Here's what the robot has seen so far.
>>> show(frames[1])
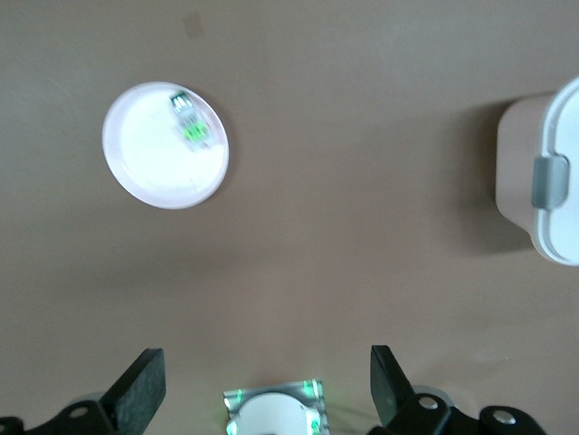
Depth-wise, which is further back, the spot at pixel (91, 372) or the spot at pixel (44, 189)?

spot at pixel (91, 372)

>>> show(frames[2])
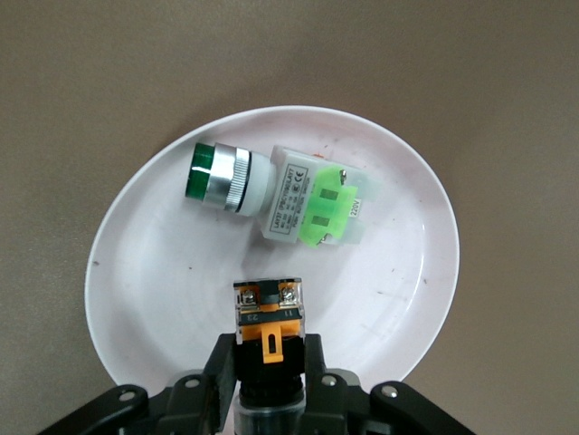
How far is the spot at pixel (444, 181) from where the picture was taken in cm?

19.1

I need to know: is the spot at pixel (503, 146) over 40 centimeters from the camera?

no

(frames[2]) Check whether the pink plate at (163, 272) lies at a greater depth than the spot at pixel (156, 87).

yes

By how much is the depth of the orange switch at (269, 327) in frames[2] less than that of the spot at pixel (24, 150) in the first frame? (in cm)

38.1

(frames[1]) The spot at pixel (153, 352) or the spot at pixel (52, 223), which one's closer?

spot at pixel (153, 352)

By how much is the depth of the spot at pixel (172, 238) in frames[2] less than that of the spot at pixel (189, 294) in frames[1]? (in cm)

45.4

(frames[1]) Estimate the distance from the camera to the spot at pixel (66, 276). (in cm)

60.0

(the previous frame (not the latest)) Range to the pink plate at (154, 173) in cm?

55.0

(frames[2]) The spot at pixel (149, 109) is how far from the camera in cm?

14.7

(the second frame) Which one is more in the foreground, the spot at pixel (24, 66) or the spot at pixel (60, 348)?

spot at pixel (24, 66)

